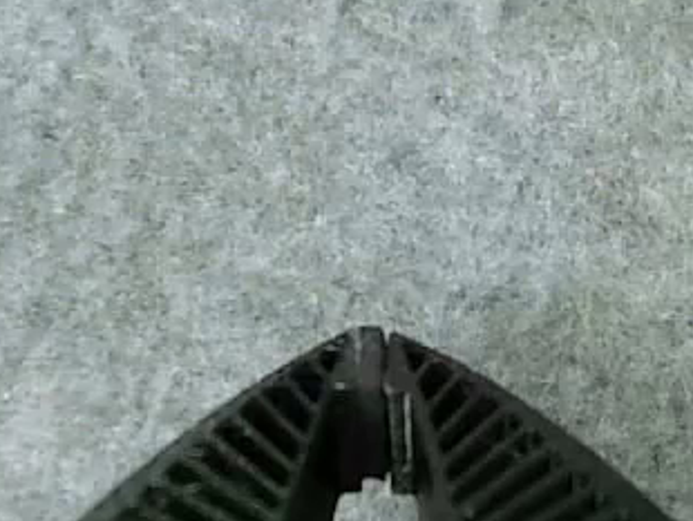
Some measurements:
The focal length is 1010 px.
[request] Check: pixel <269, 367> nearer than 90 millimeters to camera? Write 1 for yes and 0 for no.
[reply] 0
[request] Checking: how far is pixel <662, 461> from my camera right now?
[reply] About 145 millimeters from the camera.
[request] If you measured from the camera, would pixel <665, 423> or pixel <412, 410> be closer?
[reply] It looks like pixel <412, 410> is nearer.
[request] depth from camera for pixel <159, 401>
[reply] Estimated at 154 millimeters.
